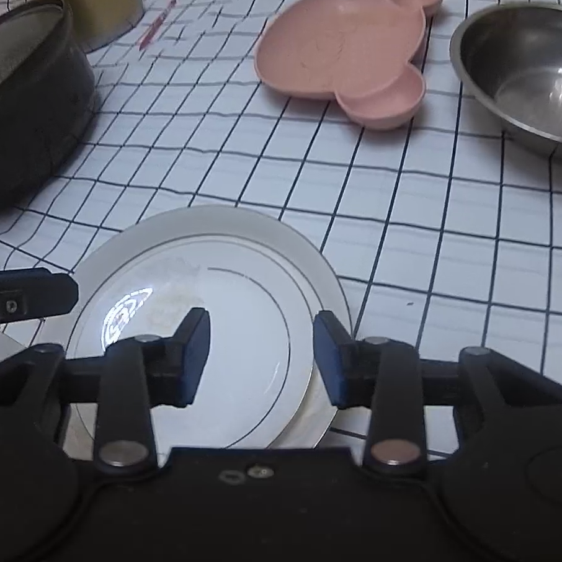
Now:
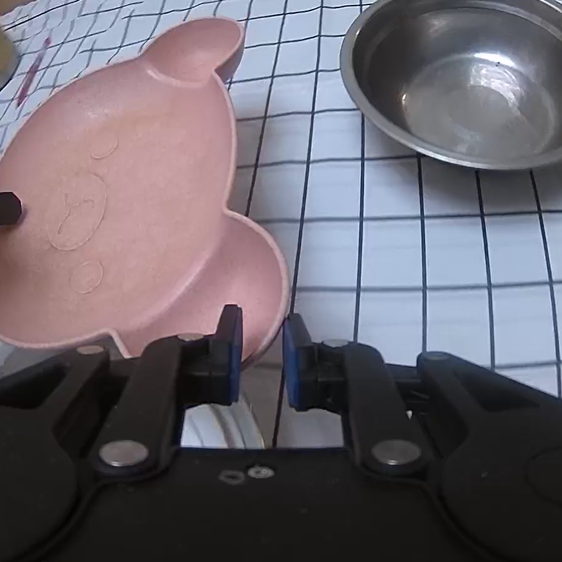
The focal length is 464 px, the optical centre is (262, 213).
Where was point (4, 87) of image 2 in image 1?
[127, 33]
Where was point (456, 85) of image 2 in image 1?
[540, 91]
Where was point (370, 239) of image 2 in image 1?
[455, 194]
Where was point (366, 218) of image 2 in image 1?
[454, 177]
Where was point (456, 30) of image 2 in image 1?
[545, 46]
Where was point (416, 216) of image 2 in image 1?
[496, 183]
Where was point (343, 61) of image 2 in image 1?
[452, 47]
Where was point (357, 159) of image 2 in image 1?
[452, 132]
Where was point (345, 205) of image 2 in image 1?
[438, 165]
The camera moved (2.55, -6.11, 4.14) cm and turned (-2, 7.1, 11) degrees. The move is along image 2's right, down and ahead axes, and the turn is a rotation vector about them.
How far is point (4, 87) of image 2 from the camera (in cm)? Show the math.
Same point in image 1: (127, 33)
Lens distortion: too large to triangulate
Depth by eye: about 51.9 cm
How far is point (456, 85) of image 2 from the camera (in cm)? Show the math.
Same point in image 1: (540, 91)
Lens distortion: too large to triangulate
Depth by eye: about 31.4 cm
